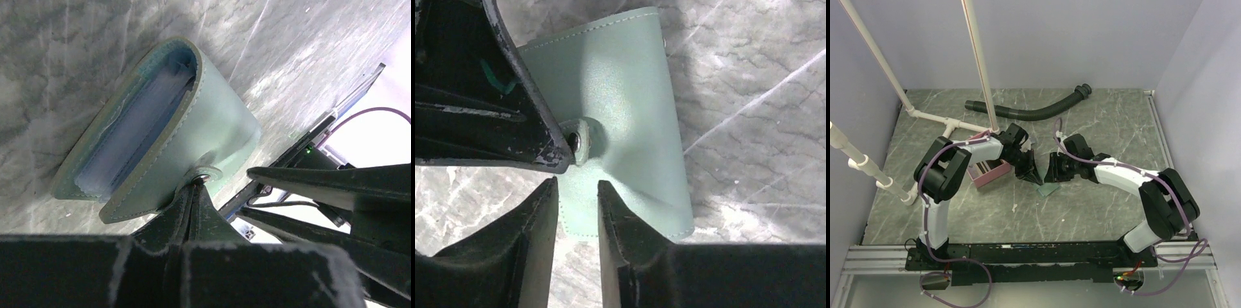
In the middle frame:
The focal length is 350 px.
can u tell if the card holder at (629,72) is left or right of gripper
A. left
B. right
B
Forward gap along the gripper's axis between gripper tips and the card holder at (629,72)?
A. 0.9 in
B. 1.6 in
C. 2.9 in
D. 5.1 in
B
